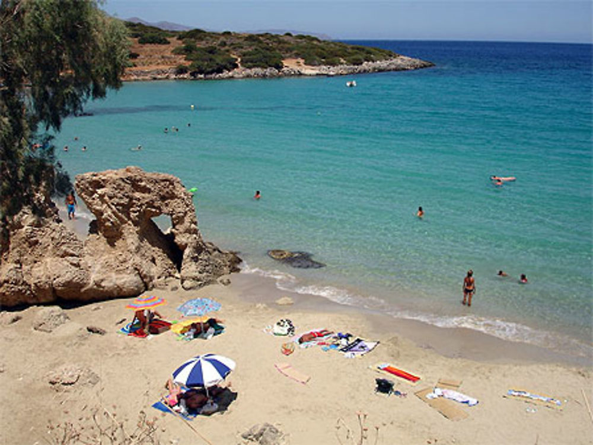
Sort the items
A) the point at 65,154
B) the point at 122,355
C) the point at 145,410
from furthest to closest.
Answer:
the point at 65,154
the point at 122,355
the point at 145,410

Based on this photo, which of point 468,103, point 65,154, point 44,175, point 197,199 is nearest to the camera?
point 44,175

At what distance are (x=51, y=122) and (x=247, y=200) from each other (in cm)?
1280

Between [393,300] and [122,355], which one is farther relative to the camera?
[393,300]

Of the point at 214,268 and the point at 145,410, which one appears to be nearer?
the point at 145,410

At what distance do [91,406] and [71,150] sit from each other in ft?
108

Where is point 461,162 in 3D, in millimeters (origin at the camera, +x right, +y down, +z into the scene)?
(11742, -4274, 36688)

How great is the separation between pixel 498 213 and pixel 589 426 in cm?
1632

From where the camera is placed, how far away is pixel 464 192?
30.3 metres

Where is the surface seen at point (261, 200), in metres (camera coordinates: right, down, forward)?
(-2.00, -1.27, 29.66)

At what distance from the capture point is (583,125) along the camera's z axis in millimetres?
47750

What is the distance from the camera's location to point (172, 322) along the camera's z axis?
16734mm

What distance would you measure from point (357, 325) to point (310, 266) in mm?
5195

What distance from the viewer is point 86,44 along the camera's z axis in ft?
60.8

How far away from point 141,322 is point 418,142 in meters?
31.8

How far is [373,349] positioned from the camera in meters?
15.3

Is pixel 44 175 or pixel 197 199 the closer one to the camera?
pixel 44 175

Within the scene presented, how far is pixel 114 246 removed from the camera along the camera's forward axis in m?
18.5

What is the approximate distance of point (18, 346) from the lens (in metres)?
14.7

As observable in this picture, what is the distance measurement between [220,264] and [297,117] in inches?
1439

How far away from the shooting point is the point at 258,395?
12898 mm

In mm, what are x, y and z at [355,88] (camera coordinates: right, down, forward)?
(9131, -20739, 79562)

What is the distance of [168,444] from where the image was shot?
11.1m
